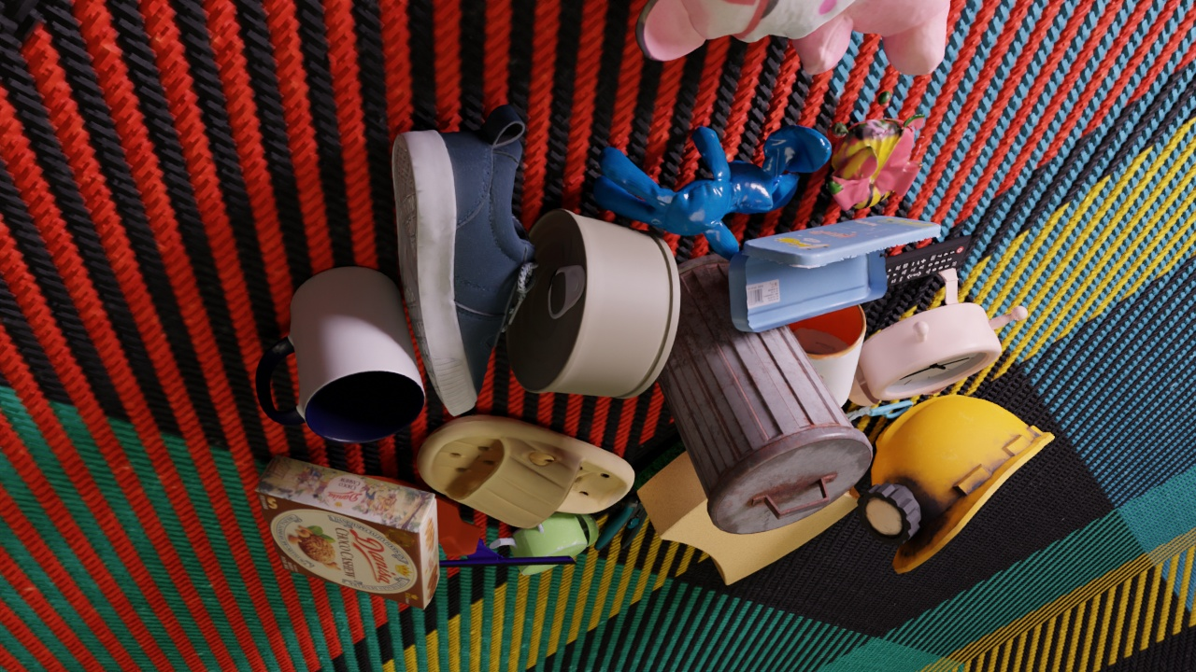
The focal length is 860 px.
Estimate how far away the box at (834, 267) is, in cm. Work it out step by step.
Edge pixels: (728, 274), (939, 234)
True span across the line of sight ≈ 16.6 cm
Span in the image = sqrt((939 - 728)^2 + (274 - 234)^2) = 215 px
Depth = focal length * true span / span in the image = 860 * 16.6 / 215 = 66.4 cm
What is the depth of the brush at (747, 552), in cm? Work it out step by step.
Edge pixels: (637, 489), (819, 534)
True span across the line of sight ≈ 21.3 cm
Span in the image = sqrt((819 - 637)^2 + (534 - 489)^2) = 187 px
Depth = focal length * true span / span in the image = 860 * 21.3 / 187 = 98.0 cm
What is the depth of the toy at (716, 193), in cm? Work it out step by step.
Edge pixels: (599, 161), (830, 158)
True span across the line of sight ≈ 16.3 cm
Span in the image = sqrt((830 - 599)^2 + (161 - 158)^2) = 231 px
Depth = focal length * true span / span in the image = 860 * 16.3 / 231 = 60.7 cm
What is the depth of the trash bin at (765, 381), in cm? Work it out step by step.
Edge pixels: (678, 268), (839, 496)
True span across the line of sight ≈ 22.5 cm
Span in the image = sqrt((839 - 678)^2 + (496 - 268)^2) = 279 px
Depth = focal length * true span / span in the image = 860 * 22.5 / 279 = 69.4 cm
